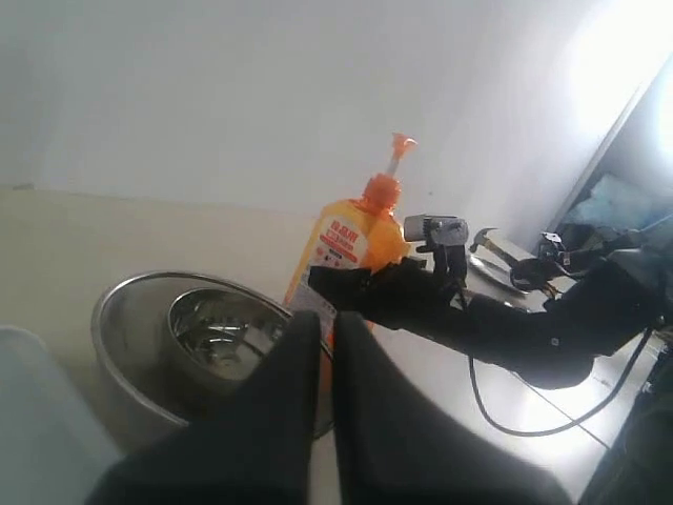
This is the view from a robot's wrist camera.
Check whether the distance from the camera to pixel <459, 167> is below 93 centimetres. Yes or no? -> no
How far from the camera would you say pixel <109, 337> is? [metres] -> 0.401 metres
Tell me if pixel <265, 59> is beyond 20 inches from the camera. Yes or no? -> yes
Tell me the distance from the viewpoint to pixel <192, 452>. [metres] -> 0.059 metres
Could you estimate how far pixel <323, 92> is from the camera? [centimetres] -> 92.6 centimetres
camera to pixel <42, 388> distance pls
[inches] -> 16.0 inches
